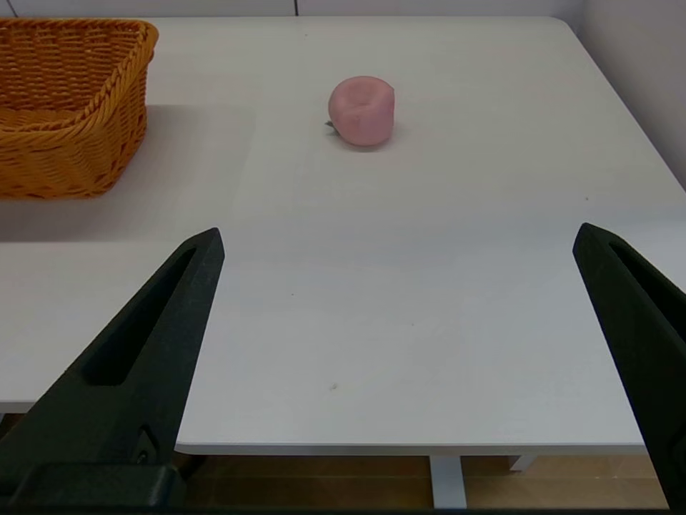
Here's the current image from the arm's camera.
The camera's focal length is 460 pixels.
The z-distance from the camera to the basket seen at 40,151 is 33cm.
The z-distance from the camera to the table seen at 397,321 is 30cm.
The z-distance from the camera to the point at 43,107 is 48cm.
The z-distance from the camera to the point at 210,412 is 26cm.
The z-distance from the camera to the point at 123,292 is 32cm.
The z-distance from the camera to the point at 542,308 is 30cm.
